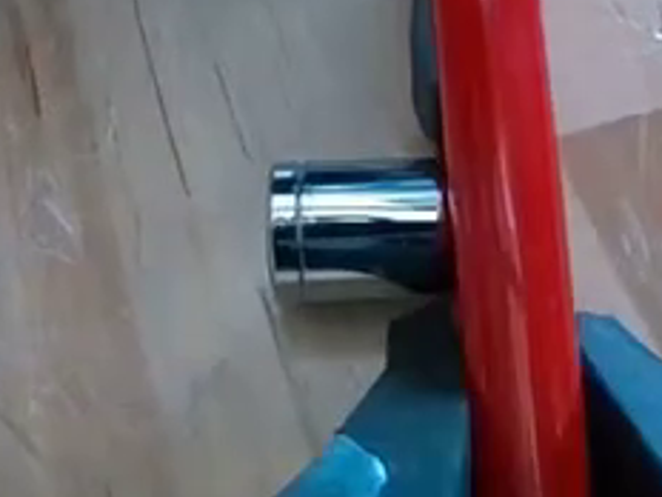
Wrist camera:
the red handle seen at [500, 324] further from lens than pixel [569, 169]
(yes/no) no
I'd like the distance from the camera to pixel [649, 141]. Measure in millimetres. 111 mm
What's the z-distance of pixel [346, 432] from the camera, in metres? 0.077 m
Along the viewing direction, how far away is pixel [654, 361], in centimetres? 8.8 cm
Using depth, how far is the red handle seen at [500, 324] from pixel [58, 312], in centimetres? 4.9 cm
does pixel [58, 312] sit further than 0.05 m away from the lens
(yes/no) yes
